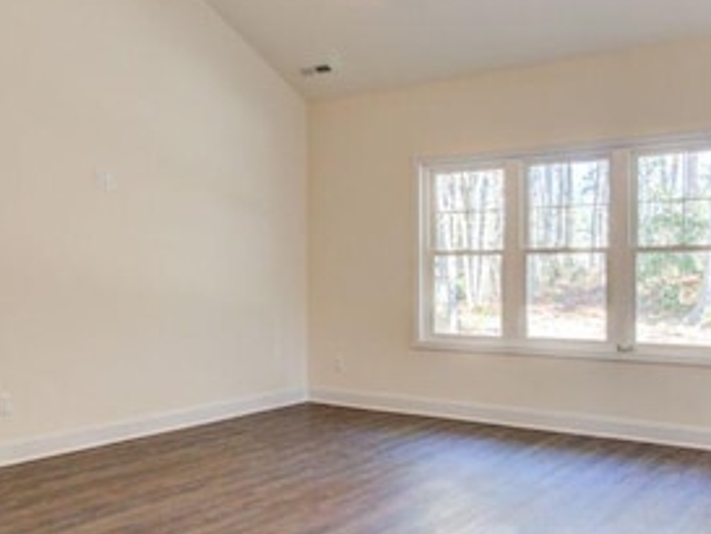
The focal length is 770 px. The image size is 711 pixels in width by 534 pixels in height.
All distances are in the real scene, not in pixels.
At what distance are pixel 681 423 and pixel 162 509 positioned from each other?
367 cm

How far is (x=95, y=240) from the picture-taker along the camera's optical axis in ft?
17.4

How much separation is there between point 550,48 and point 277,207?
8.68ft

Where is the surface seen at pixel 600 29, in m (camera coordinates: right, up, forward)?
(1.69, 1.64, 5.60)

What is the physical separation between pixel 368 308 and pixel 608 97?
2633 millimetres

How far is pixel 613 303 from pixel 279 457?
2.71m

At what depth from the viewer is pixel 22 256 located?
4821 mm

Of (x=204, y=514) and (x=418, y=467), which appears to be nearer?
(x=204, y=514)

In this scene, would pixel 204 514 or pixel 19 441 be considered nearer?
pixel 204 514

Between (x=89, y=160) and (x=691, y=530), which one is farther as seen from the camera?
(x=89, y=160)

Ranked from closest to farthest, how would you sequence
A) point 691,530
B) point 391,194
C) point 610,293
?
point 691,530 < point 610,293 < point 391,194

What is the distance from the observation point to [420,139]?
6.73 metres

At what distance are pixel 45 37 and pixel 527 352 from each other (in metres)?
4.19

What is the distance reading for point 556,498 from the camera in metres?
4.11

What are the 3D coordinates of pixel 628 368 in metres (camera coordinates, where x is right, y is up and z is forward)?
(1.98, -0.76, 5.72)

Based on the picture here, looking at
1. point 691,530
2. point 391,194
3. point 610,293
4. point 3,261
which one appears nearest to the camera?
point 691,530

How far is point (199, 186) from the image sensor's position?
616 centimetres

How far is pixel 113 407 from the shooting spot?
5406mm

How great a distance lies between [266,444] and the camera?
5.39m

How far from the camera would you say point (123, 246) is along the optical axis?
5508mm

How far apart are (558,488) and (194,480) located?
208 cm

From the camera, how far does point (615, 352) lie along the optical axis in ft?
18.9

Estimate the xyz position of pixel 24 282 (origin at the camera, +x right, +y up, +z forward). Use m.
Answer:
(-2.15, -0.11, 4.83)
